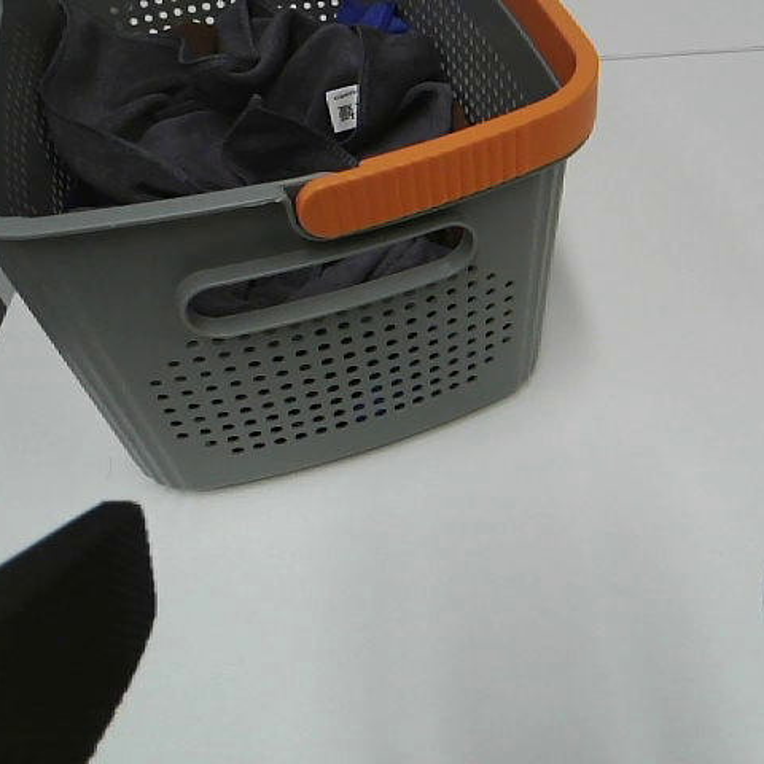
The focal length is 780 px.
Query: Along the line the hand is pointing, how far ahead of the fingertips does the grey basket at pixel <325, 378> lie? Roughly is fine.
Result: About 23 centimeters, forward only.
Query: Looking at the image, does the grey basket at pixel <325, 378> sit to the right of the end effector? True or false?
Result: False
